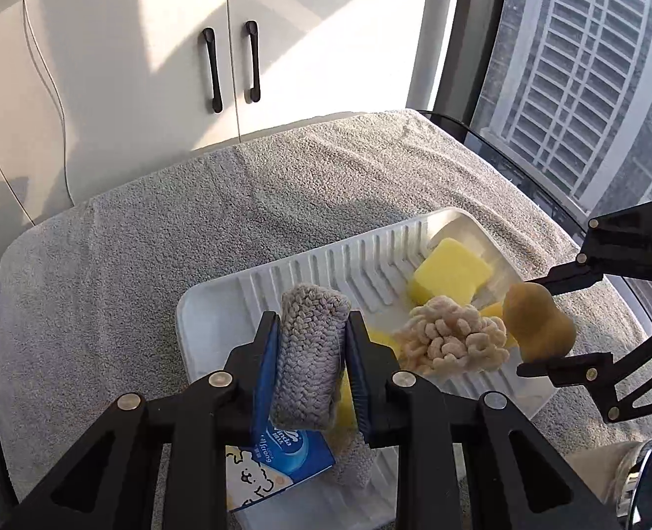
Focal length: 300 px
> Give me the depth of point [275, 239].
28.0 centimeters
> Give me the depth of point [231, 463].
12.2 centimeters
> Give me the depth of point [85, 131].
28.6 centimeters
> Give me the depth of point [505, 133].
74.4 centimeters
> Give me the depth of point [318, 459].
15.1 centimeters
> Give me the depth of point [531, 295].
15.0 centimeters
> Length of the straight line joining point [226, 196] and point [231, 463]?
26.1 centimeters
> what depth is point [226, 196] at
30.8 centimeters
